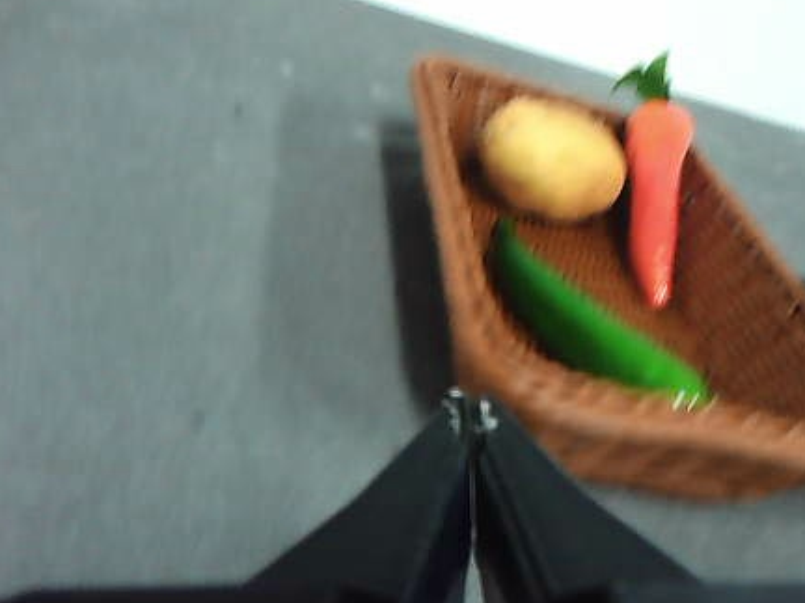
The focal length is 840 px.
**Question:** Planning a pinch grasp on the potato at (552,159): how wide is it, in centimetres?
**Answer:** 8.4 centimetres

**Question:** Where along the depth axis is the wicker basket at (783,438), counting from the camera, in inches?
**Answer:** 11.6 inches

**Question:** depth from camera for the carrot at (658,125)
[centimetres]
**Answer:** 49.8 centimetres

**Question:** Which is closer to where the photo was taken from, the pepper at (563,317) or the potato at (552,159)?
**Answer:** The pepper

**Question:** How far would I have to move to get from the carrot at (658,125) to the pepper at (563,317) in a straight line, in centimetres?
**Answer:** 17.9 centimetres

